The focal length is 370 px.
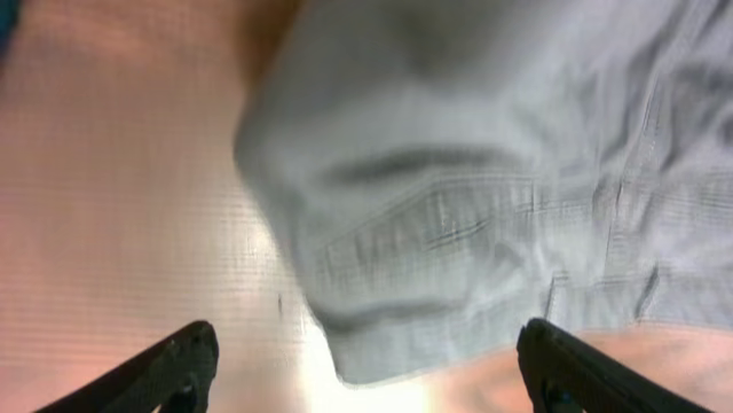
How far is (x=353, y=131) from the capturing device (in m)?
0.200

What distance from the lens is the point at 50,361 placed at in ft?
0.715

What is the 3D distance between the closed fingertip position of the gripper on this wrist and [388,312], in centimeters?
14.7

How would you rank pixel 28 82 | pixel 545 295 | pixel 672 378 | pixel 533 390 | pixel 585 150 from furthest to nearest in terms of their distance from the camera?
pixel 672 378 > pixel 545 295 > pixel 585 150 > pixel 28 82 > pixel 533 390

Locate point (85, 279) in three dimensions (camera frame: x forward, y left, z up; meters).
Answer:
(0.205, 0.159, -0.040)

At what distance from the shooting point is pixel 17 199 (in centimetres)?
18.8

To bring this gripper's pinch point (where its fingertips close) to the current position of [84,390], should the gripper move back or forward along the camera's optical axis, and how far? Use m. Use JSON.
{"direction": "back", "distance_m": 0.036}

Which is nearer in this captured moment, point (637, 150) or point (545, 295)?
point (637, 150)

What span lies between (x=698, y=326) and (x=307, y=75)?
334 mm

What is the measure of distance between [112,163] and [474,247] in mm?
207

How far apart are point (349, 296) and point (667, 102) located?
8.65 inches

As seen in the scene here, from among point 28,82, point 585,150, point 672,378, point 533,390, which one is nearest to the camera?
point 533,390

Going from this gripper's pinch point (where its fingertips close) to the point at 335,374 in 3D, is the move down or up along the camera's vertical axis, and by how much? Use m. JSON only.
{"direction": "down", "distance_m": 0.078}

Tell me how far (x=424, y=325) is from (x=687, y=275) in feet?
0.636

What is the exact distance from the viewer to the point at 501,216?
22.8 cm

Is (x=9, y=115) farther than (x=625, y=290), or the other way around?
(x=625, y=290)

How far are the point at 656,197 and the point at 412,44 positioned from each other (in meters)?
0.188

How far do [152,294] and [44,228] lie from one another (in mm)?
64

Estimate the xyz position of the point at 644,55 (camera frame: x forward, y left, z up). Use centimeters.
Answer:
(20.3, -15.2, 8.4)

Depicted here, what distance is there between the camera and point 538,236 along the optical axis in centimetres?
23.6

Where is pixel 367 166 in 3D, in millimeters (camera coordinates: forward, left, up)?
(207, 1, 22)

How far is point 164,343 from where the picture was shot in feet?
0.251

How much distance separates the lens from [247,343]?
0.761 feet

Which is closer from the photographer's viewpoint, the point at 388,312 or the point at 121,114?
the point at 121,114

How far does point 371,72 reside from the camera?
192mm

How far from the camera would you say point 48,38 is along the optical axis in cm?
16.8

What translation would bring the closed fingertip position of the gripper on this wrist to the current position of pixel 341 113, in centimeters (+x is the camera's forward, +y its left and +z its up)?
(10.1, 1.4, 8.3)
